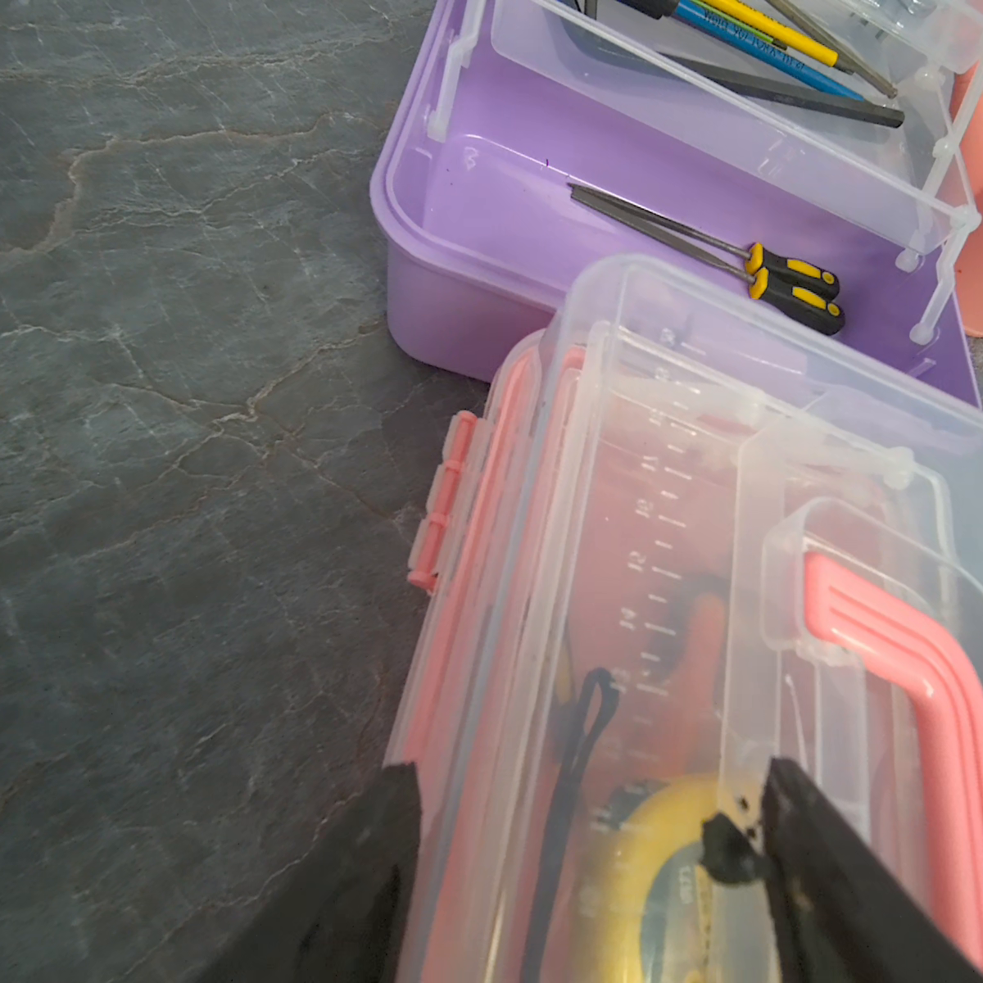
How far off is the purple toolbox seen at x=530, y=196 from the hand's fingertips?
0.28 m

